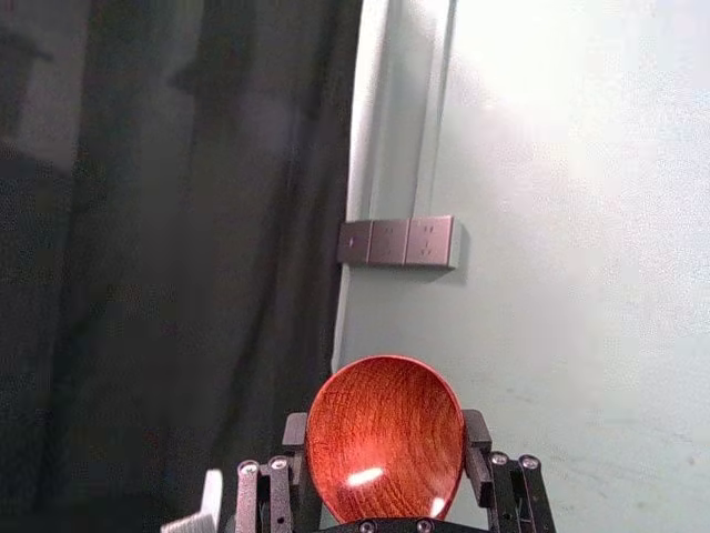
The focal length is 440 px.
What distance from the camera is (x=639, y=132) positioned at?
2.043ft

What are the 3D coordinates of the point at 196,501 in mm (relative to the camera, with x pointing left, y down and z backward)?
(294, 438, -811)

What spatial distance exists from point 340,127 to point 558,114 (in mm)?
454

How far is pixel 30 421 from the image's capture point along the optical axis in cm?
66.0

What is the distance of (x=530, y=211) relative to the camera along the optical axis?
0.710 metres

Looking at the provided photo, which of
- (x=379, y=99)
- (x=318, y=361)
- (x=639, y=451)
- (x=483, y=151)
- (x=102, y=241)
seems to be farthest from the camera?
(x=379, y=99)

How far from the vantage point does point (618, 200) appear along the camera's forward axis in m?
0.628

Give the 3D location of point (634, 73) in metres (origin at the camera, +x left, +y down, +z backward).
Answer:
(-0.414, -0.286, -0.640)

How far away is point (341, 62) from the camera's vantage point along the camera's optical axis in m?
0.970

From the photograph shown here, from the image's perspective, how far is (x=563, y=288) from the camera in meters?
0.659

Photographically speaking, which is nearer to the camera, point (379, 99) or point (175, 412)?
point (175, 412)

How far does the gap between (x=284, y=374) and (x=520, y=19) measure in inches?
31.51

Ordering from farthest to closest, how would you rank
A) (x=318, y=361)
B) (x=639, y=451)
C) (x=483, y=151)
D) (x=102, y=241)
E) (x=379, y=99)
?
(x=379, y=99)
(x=318, y=361)
(x=483, y=151)
(x=102, y=241)
(x=639, y=451)

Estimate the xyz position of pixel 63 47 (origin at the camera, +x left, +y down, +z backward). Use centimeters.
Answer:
(44.9, -34.0, -66.9)

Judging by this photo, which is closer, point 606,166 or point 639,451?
point 639,451

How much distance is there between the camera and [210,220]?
0.816 m

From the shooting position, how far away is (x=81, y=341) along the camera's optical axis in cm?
70.5

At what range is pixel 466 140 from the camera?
0.809 m

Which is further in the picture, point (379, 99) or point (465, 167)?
point (379, 99)

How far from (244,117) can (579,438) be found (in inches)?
31.13

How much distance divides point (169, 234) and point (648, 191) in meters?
0.761

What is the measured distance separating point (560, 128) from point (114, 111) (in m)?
0.730

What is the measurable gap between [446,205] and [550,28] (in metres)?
0.343
